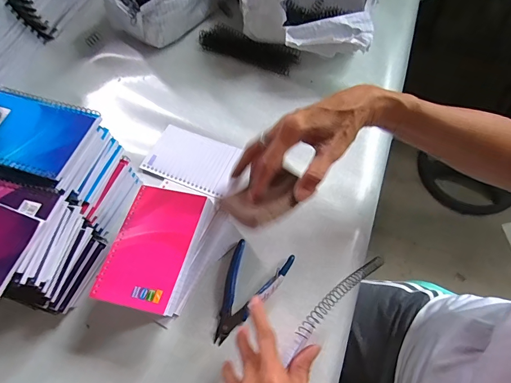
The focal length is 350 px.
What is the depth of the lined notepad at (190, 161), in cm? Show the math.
Edge pixels: (151, 148), (233, 180)
Physical size across the line of sight ≈ 12.0 cm
Size in the image = √((233 - 151)² + (180 - 148)²) = 88 px
Depth = focal length × physical size / size in the image = 350 × 12.0 / 88 = 47.7 cm
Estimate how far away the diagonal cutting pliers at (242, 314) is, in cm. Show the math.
Edge pixels: (245, 242), (213, 342)
Physical size across the line of sight ≈ 12.0 cm
Size in the image = √((245 - 213)² + (342 - 242)²) = 105 px
Depth = focal length × physical size / size in the image = 350 × 12.0 / 105 = 40.0 cm
